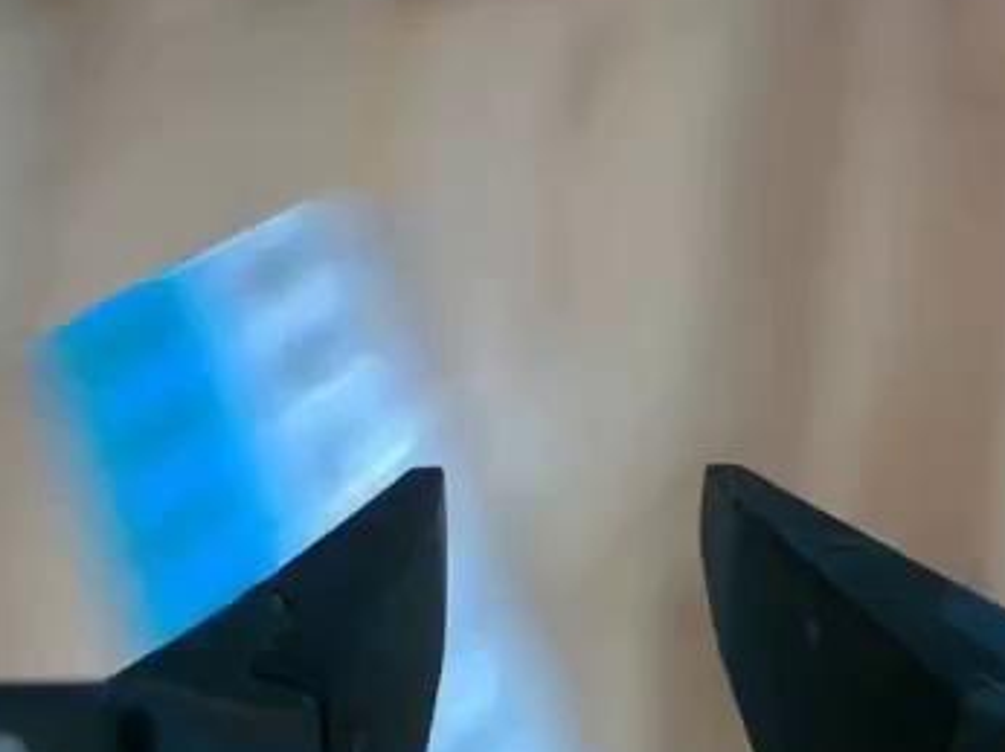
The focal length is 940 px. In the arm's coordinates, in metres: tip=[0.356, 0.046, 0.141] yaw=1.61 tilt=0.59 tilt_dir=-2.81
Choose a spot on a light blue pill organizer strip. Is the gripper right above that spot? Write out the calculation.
Light blue pill organizer strip: pixel (213, 442)
Going straight down, the gripper lands at: (642, 530)
Error right in the image ~ -0.108 m
Error up in the image ~ 0.023 m
Image right, in the arm's axes = (cos(yaw), sin(yaw)) = (cos(1.61), sin(1.61)) = (-0.039, 0.999)
Image up, in the arm's axes = (-sin(yaw), cos(yaw)) = (-0.999, -0.039)
Move = error right * image right + error up * image up = -0.108 * (-0.039, 0.999) + 0.023 * (-0.999, -0.039) = (-0.019, -0.109) m
Target = tip + move = (0.356, 0.046) + (-0.019, -0.109) = (0.337, -0.063) m
Distance to move = sqrt((-0.019)**2 + (-0.109)**2) = 0.111 m
Lined up (within 0.02 m)? 0.111 >= 0.02, so no
